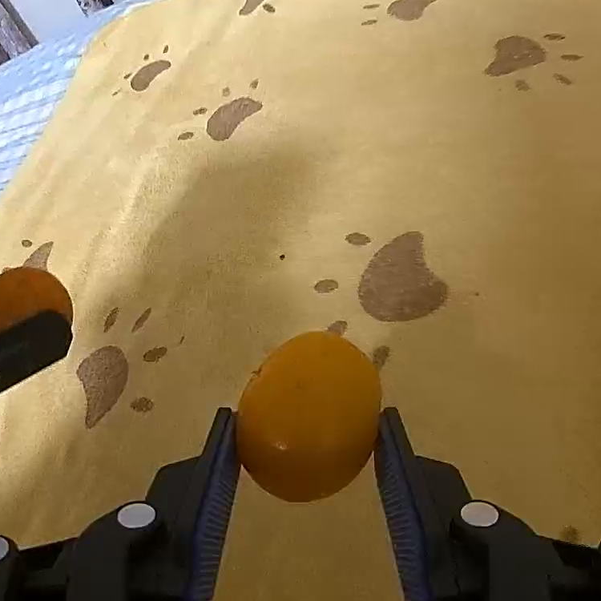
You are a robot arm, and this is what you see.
Not the length, the width: how wide is the smooth oval orange fruit near (310, 405)? Give it in inches. Answer in a sentence.
I'd say 1.3 inches.
Depth estimate for the smooth oval orange fruit near (310, 405), please. Give it in inches. Tell me briefly.
Roughly 4.3 inches from the viewpoint.
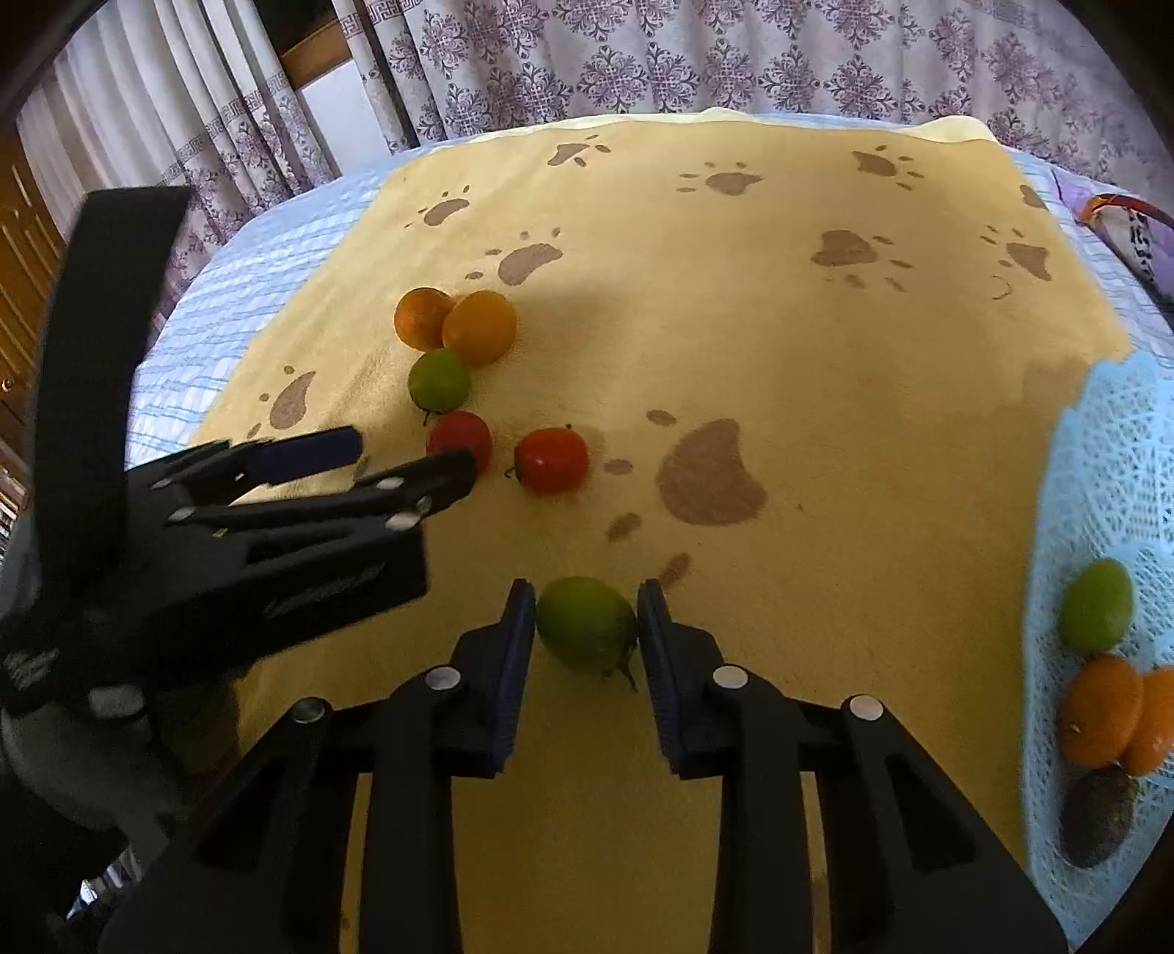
Not the length, the width: how wide is the red tomato near (552, 459)? Give it in inches. Answer in a sentence.
I'd say 1.1 inches.
Depth estimate for the red tomato near (552, 459), please. Give it in inches. Tell me briefly.
Roughly 6.3 inches from the viewpoint.
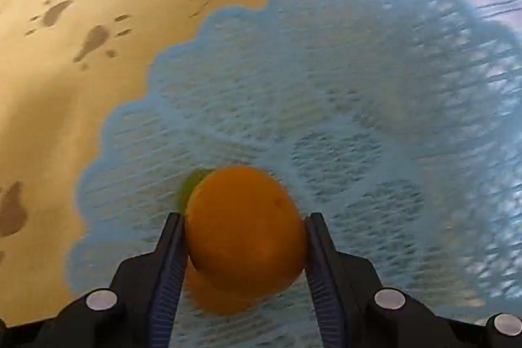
Not the length, the width: how wide is the orange fruit near (244, 228)? Give it in inches. Answer in a sentence.
I'd say 1.3 inches.
Depth estimate for the orange fruit near (244, 228), please. Give it in inches. Tell me briefly.
Roughly 4.2 inches from the viewpoint.
